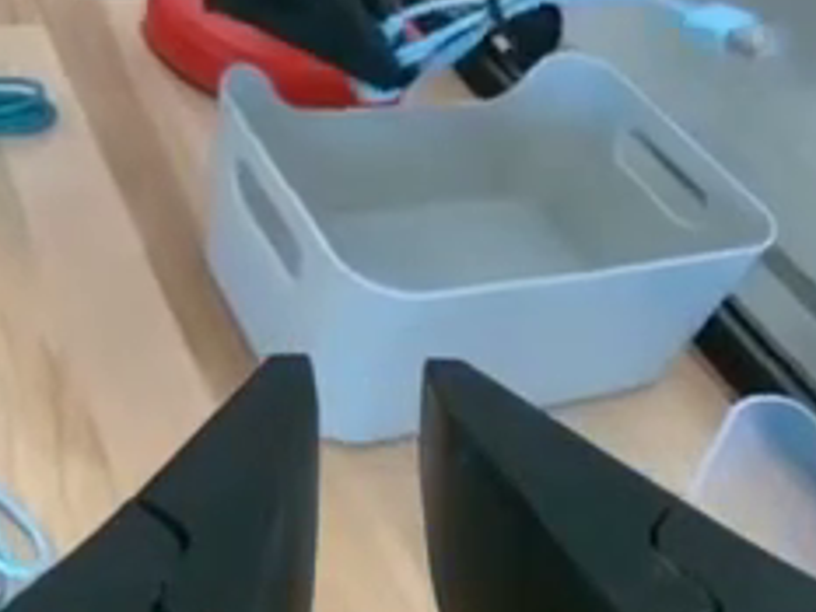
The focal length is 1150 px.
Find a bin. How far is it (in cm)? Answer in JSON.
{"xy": [488, 239], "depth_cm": 52.5}
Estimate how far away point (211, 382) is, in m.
0.423
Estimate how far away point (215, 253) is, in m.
0.464
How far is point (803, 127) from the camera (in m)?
2.841
